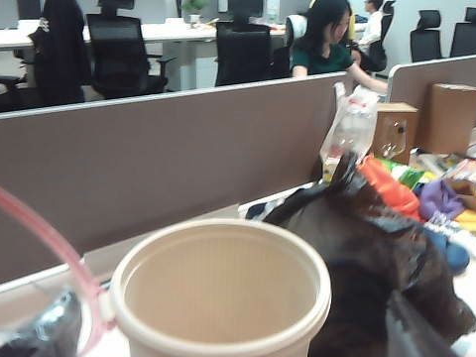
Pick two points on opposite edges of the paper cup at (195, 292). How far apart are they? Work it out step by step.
True size ≈ 24.2 cm
Edges: (110, 292), (330, 292)
Apparent size = 330 - 110 = 220 px
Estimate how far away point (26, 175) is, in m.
0.792
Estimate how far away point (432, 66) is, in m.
1.528
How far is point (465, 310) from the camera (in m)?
0.732
